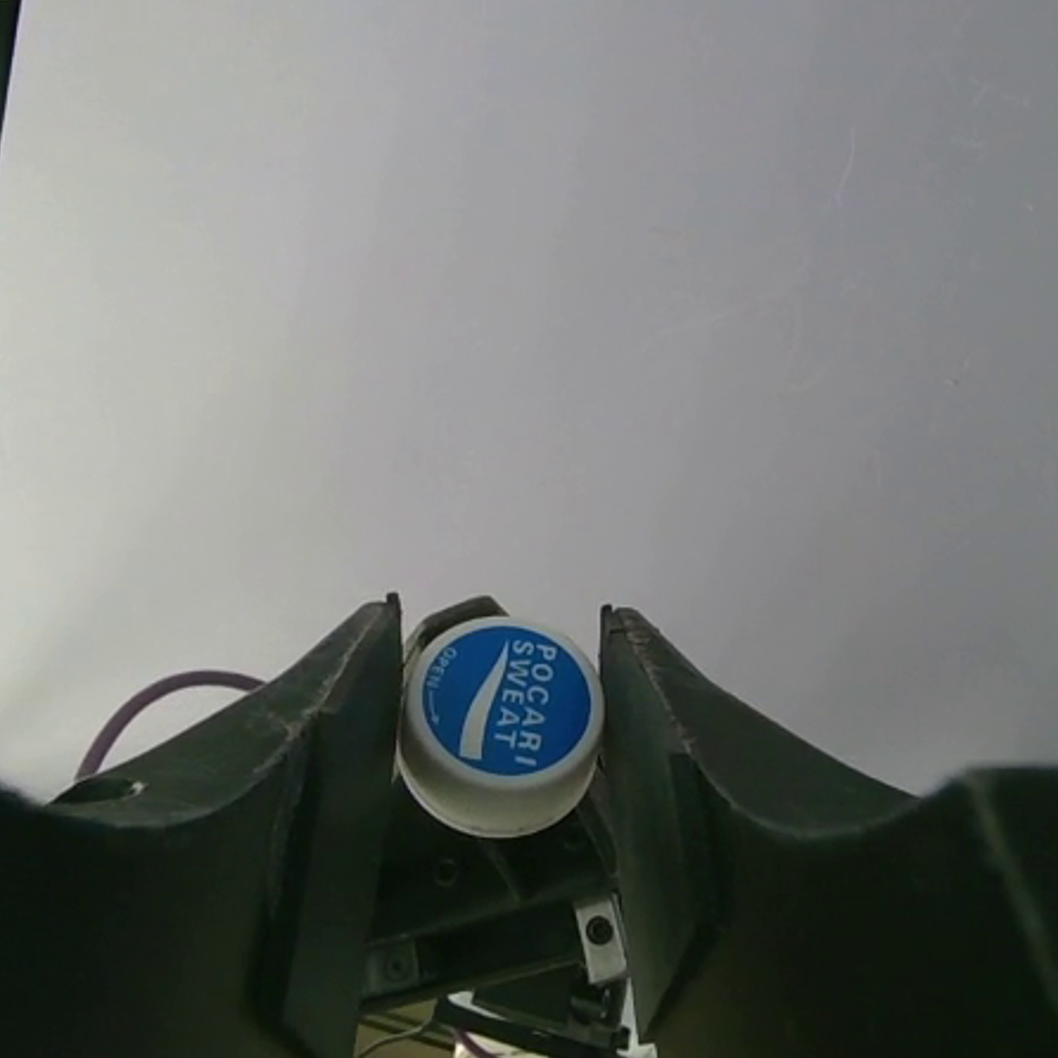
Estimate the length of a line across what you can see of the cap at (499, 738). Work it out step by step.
True size ≈ 3.3 cm
Edge pixels: (486, 837), (515, 620)
Size in pixels = √((515 − 486)² + (837 − 620)²) = 219 px
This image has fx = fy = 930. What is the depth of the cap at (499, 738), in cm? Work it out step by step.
Distance = focal length × true size ÷ size in pixels = 930 × 3.3 ÷ 219 = 14.0 cm
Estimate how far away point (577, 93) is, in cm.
66.4
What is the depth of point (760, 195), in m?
0.668
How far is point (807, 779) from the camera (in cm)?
7.8
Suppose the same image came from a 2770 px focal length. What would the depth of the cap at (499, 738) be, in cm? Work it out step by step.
Distance = focal length × true size ÷ size in pixels = 2770 × 3.3 ÷ 219 = 41.7 cm
